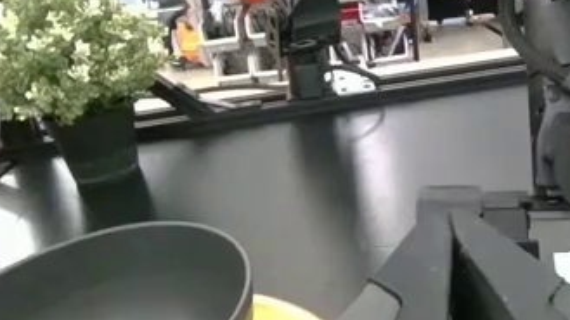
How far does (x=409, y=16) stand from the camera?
2023 mm

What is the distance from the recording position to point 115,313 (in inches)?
12.96

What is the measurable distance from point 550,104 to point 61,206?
464 mm

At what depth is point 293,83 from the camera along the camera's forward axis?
2.291ft

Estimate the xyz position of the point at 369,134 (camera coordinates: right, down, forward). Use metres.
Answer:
(0.093, -0.028, 0.606)

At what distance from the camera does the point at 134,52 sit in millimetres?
543

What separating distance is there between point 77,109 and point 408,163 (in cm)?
30.0

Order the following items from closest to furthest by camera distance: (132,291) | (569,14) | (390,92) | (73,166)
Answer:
(569,14) < (132,291) < (73,166) < (390,92)

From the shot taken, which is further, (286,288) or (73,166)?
(73,166)

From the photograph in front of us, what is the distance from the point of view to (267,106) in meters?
0.693

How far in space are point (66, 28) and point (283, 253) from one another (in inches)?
10.89

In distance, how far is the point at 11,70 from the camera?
523 mm

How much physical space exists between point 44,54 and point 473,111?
0.425m

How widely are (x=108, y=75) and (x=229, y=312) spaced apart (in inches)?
11.81

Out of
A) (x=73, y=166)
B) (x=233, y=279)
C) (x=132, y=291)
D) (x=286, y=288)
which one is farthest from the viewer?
(x=73, y=166)

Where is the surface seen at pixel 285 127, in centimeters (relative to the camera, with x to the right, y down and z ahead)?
(0.3, -3.9, 66.8)

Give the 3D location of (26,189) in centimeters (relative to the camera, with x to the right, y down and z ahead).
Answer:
(-25.8, 2.9, 63.1)

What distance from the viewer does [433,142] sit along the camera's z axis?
21.96 inches

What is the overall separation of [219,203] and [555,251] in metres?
0.289

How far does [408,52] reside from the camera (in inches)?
84.19

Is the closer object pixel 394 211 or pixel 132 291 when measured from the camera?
pixel 132 291

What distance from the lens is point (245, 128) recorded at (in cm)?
68.4

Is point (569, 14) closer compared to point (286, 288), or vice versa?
point (569, 14)
